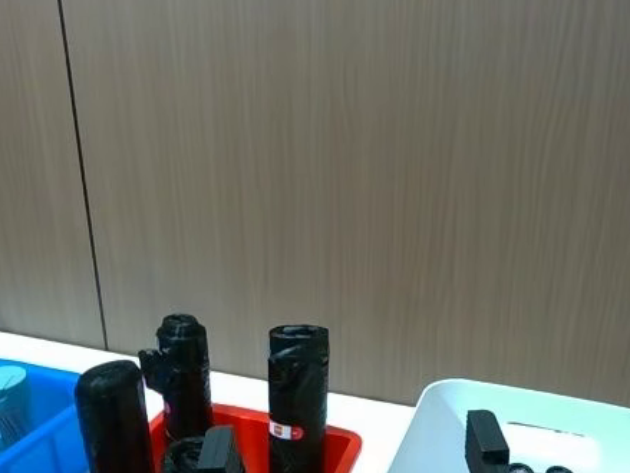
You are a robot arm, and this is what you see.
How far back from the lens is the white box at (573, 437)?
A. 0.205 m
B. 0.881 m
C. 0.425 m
C
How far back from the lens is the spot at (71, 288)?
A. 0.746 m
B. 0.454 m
A
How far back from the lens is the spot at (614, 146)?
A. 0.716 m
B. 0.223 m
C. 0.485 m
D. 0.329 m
C
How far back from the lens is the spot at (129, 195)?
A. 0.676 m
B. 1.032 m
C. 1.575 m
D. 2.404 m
A
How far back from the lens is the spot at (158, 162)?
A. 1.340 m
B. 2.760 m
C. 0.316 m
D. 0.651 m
D
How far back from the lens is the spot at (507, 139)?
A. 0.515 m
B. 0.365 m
A
